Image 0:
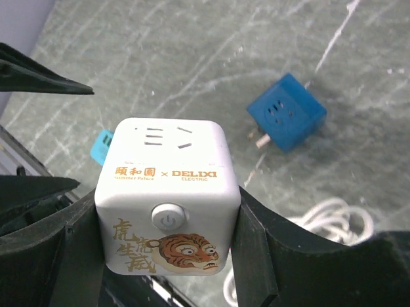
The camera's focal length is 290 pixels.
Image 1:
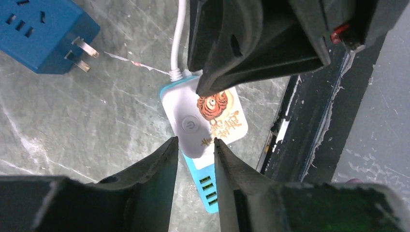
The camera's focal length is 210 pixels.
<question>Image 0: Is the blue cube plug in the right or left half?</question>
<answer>Right</answer>
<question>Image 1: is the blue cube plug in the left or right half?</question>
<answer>Left</answer>
